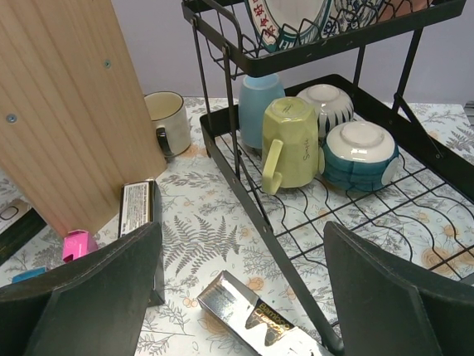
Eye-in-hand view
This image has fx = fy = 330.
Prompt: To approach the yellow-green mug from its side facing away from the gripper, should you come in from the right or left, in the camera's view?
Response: right

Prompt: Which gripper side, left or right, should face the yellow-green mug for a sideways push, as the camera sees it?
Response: right

